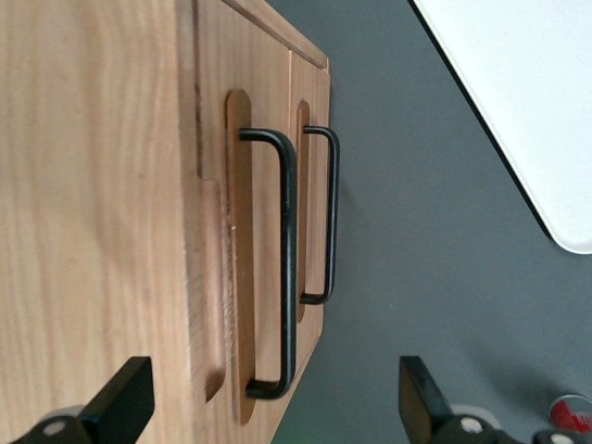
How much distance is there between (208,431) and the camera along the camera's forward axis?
0.230m

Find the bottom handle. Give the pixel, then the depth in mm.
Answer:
(332, 215), 388 mm

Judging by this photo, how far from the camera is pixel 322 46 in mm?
484

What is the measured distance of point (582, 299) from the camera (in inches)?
18.33

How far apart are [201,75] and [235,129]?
3.8cm

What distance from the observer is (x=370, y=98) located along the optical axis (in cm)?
48.2

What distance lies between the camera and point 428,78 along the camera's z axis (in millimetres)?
461

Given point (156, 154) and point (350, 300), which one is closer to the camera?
point (156, 154)

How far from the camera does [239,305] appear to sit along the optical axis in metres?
0.254

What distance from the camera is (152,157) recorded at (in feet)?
0.629

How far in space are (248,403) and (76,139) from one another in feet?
0.639

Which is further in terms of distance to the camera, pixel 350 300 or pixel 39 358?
pixel 350 300

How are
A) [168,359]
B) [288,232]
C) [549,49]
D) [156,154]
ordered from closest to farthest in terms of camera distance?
[156,154] → [168,359] → [288,232] → [549,49]

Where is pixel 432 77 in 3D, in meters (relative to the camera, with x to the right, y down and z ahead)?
(0.151, -0.160, 0.459)

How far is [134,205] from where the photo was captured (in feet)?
0.656

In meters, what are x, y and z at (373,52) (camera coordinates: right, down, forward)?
(0.087, -0.192, 0.470)

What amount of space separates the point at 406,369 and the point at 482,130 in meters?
0.400

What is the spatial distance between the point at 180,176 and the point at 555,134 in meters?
0.416
